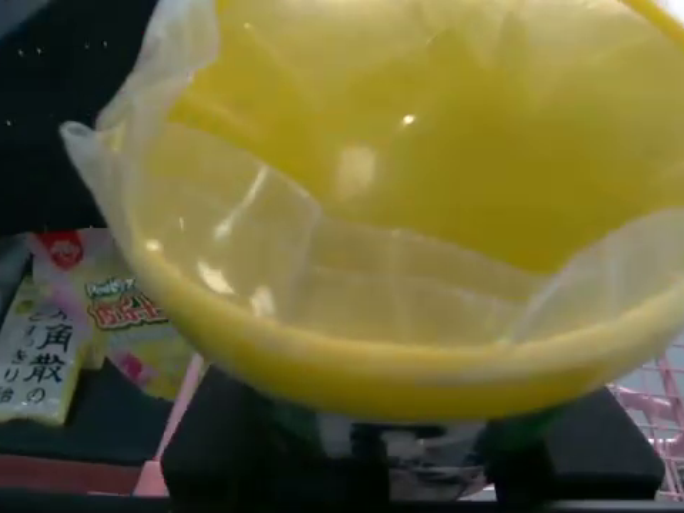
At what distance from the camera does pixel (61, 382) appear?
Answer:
Along the camera's viewing axis, pixel (61, 382) is 51.9cm out.
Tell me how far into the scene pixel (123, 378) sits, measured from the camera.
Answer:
From the look of it, pixel (123, 378) is 53.3cm from the camera.
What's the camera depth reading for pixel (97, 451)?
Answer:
The camera is separated from pixel (97, 451) by 47.7cm.
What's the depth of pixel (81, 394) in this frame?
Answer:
The distance between the lens and pixel (81, 394) is 52.5cm.
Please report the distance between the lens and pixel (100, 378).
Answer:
Looking through the camera, pixel (100, 378) is about 53.5cm away.
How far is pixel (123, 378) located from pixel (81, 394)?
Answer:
The direct distance between pixel (123, 378) and pixel (81, 394) works out to 4.6cm.
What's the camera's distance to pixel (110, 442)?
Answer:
Looking through the camera, pixel (110, 442) is about 48.1cm away.
